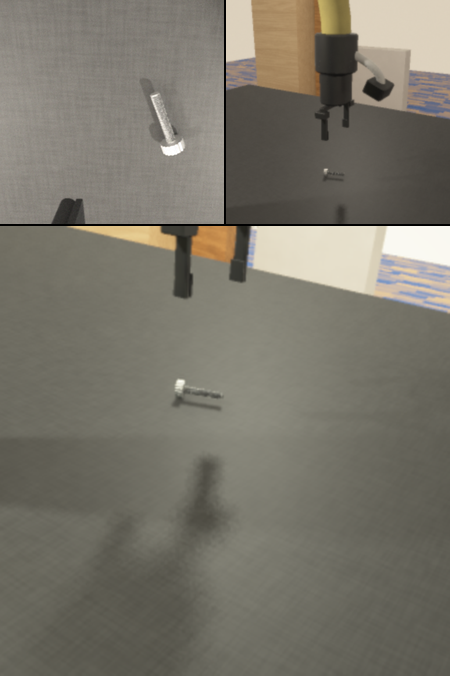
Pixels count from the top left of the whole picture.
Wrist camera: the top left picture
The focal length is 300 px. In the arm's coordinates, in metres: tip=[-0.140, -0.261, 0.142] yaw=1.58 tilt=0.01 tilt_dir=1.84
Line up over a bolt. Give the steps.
Bolt: pixel (170, 140)
Going straight down, the gripper lands at: (170, 109)
Gap right in the image ≈ 0.001 m
Gap up in the image ≈ -0.017 m
Image right, in the arm's axes = (cos(yaw), sin(yaw)) = (cos(1.58), sin(1.58)) = (-0.009, 1.000)
Image up, in the arm's axes = (-sin(yaw), cos(yaw)) = (-1.000, -0.009)
Move = gap right * image right + gap up * image up = 0.001 * (-0.009, 1.000) + (-0.017) * (-1.000, -0.009) = (0.017, 0.001) m
Goal = tip + move = (-0.140, -0.261) + (0.017, 0.001) = (-0.123, -0.260) m
Length of the move = sqrt(0.017^2 + 0.001^2) = 0.017 m
Lined up before moving (within 0.02 m)? 0.017 < 0.02, so yes
